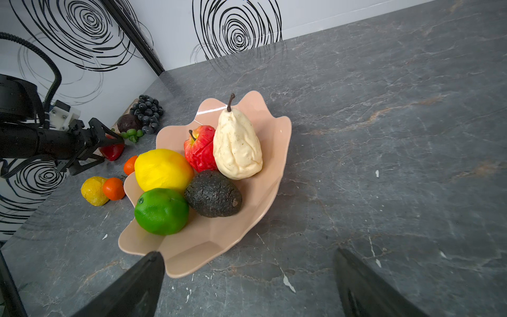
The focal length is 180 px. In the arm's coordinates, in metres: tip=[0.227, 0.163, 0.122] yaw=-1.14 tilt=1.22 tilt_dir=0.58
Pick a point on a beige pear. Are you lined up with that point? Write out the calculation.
Beige pear: pixel (237, 145)
Where the gripper would land if lowered straight down: (290, 288)
Gap right in the image ≈ -0.022 m
Gap up in the image ≈ 0.117 m
Image right, in the arm's axes = (cos(yaw), sin(yaw)) = (cos(-1.14), sin(-1.14)) = (0.418, -0.909)
Image up, in the arm's axes = (-sin(yaw), cos(yaw)) = (0.909, 0.418)
Move = gap right * image right + gap up * image up = -0.022 * (0.418, -0.909) + 0.117 * (0.909, 0.418) = (0.097, 0.069) m
New position = tip + move = (0.227, 0.163) + (0.097, 0.069) = (0.324, 0.232) m
Length of the move = sqrt(0.097^2 + 0.069^2) = 0.119 m
Lined up (within 0.02 m)? 0.119 >= 0.02, so no
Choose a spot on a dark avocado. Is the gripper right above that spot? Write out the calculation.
Dark avocado: pixel (212, 193)
Where the gripper would land if lowered straight down: (290, 288)
Gap right in the image ≈ -0.064 m
Gap up in the image ≈ 0.083 m
Image right, in the arm's axes = (cos(yaw), sin(yaw)) = (cos(-1.14), sin(-1.14)) = (0.418, -0.909)
Image up, in the arm's axes = (-sin(yaw), cos(yaw)) = (0.909, 0.418)
Move = gap right * image right + gap up * image up = -0.064 * (0.418, -0.909) + 0.083 * (0.909, 0.418) = (0.049, 0.093) m
New position = tip + move = (0.227, 0.163) + (0.049, 0.093) = (0.276, 0.256) m
Length of the move = sqrt(0.049^2 + 0.093^2) = 0.105 m
Lined up (within 0.02 m)? 0.105 >= 0.02, so no
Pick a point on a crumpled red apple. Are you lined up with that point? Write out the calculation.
Crumpled red apple: pixel (198, 148)
Where the gripper would land if lowered straight down: (290, 288)
Gap right in the image ≈ -0.086 m
Gap up in the image ≈ 0.146 m
Image right, in the arm's axes = (cos(yaw), sin(yaw)) = (cos(-1.14), sin(-1.14)) = (0.418, -0.909)
Image up, in the arm's axes = (-sin(yaw), cos(yaw)) = (0.909, 0.418)
Move = gap right * image right + gap up * image up = -0.086 * (0.418, -0.909) + 0.146 * (0.909, 0.418) = (0.097, 0.139) m
New position = tip + move = (0.227, 0.163) + (0.097, 0.139) = (0.324, 0.302) m
Length of the move = sqrt(0.097^2 + 0.139^2) = 0.169 m
Lined up (within 0.02 m)? 0.169 >= 0.02, so no
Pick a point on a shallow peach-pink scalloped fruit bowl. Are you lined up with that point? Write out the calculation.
Shallow peach-pink scalloped fruit bowl: pixel (214, 244)
Where the gripper would land if lowered straight down: (290, 288)
Gap right in the image ≈ -0.069 m
Gap up in the image ≈ 0.037 m
Image right, in the arm's axes = (cos(yaw), sin(yaw)) = (cos(-1.14), sin(-1.14)) = (0.418, -0.909)
Image up, in the arm's axes = (-sin(yaw), cos(yaw)) = (0.909, 0.418)
Move = gap right * image right + gap up * image up = -0.069 * (0.418, -0.909) + 0.037 * (0.909, 0.418) = (0.005, 0.078) m
New position = tip + move = (0.227, 0.163) + (0.005, 0.078) = (0.232, 0.241) m
Length of the move = sqrt(0.005^2 + 0.078^2) = 0.078 m
Lined up (within 0.02 m)? 0.078 >= 0.02, so no
